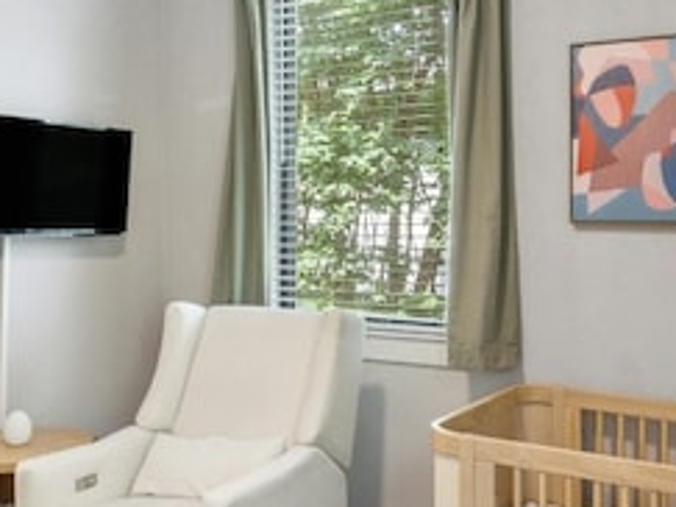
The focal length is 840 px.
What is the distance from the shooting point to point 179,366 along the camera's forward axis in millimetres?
3012

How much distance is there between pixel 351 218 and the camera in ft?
11.0

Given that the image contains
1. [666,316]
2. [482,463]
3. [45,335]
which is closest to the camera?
[482,463]

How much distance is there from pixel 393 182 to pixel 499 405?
993 millimetres

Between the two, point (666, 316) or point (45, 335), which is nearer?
point (666, 316)

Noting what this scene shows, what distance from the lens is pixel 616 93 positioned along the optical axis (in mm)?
2723

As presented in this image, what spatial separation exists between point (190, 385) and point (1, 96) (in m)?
1.26

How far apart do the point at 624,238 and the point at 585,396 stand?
0.53 metres

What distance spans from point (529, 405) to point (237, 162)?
58.8 inches

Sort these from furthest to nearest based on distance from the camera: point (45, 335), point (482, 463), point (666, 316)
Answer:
1. point (45, 335)
2. point (666, 316)
3. point (482, 463)

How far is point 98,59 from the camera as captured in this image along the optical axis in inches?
135

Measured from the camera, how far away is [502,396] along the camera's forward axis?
105 inches

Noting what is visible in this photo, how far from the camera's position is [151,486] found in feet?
8.93

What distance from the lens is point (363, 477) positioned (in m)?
3.29

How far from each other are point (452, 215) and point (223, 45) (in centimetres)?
129

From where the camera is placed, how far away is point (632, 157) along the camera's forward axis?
2.70m

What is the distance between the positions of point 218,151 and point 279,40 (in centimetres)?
54

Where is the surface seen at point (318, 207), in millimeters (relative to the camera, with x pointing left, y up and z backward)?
(78, 188, -3422)

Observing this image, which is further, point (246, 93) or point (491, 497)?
point (246, 93)

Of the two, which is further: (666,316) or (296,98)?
(296,98)

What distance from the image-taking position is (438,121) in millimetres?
3124

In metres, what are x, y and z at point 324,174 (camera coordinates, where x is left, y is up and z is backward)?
(0.05, 0.32, -3.40)

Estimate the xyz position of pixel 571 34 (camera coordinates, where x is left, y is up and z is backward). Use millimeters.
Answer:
(-791, 739, -2833)
